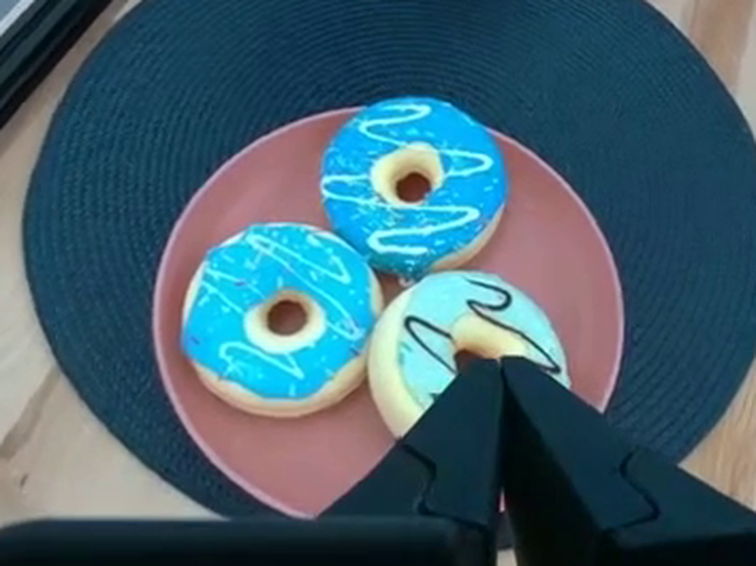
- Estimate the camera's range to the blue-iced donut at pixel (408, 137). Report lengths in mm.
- 320 mm
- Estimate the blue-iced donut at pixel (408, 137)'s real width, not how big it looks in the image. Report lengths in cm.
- 8.4 cm
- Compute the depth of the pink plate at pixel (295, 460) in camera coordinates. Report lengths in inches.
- 10.6 in
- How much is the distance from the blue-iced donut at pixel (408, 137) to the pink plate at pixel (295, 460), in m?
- 0.150 m
